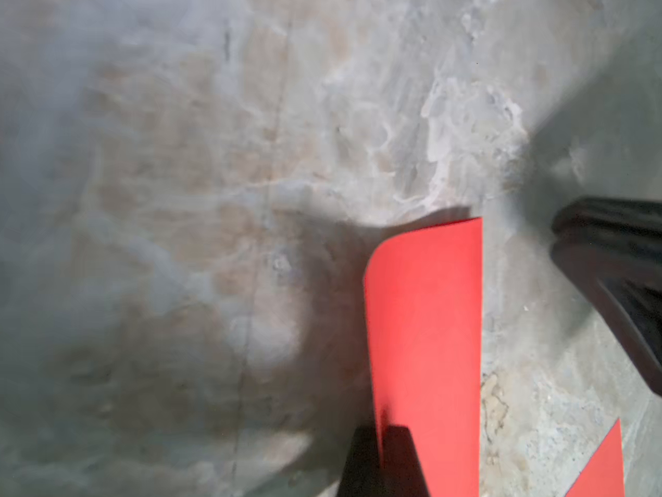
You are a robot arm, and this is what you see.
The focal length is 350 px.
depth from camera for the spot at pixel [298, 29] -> 74 mm
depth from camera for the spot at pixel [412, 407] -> 97 mm
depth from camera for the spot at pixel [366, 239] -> 88 mm
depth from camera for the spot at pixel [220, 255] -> 75 mm
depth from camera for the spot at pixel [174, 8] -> 65 mm
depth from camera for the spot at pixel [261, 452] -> 86 mm
